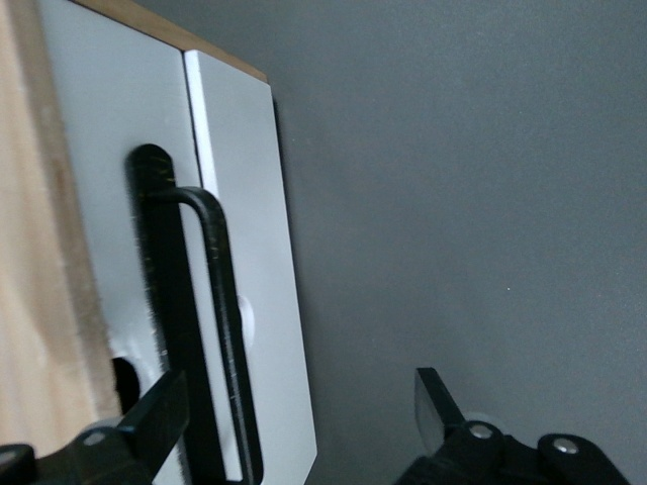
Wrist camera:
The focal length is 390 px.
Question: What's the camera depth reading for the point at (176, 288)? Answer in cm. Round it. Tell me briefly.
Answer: I'd say 19 centimeters.

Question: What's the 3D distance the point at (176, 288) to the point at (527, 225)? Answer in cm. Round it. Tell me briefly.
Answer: roughly 25 centimeters

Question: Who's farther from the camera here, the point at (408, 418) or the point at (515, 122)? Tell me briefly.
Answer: The point at (408, 418).

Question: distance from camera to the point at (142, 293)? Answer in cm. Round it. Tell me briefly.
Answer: The depth is 18 centimeters.

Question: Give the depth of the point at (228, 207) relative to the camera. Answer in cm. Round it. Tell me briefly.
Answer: Somewhere near 24 centimeters.

